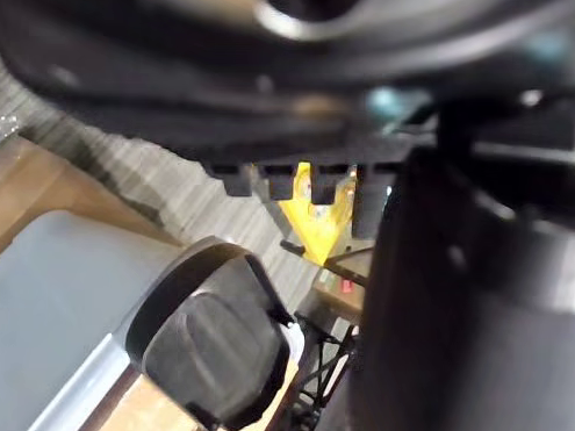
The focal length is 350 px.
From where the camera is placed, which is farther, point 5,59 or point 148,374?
point 148,374

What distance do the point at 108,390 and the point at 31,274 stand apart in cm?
21.9

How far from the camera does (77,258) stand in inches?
17.18

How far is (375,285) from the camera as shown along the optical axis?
63 mm

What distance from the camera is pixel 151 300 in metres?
0.311

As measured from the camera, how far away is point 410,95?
0.051 metres

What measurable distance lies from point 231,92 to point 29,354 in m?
0.435

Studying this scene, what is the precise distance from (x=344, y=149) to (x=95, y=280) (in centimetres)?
40.4

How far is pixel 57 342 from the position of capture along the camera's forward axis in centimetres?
36.2

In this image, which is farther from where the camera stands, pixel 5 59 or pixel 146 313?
pixel 146 313

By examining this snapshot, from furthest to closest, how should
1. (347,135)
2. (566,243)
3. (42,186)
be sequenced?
(42,186) > (347,135) > (566,243)

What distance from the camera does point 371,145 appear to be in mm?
65

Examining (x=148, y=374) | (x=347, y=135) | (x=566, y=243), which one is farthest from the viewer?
(x=148, y=374)

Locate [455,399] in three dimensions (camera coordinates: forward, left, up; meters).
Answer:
(0.048, -0.024, -0.026)

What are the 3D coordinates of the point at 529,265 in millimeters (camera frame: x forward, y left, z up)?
(41, -30, -6)

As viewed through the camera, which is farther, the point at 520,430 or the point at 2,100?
the point at 2,100

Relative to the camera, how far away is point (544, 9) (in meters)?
0.042

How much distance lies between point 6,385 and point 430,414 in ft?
1.470

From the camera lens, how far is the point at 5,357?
382 millimetres

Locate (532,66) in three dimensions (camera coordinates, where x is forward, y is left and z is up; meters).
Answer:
(0.047, -0.034, 0.020)

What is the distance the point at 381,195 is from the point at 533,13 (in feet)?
0.225

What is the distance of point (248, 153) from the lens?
0.242 feet

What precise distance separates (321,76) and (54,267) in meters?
0.495
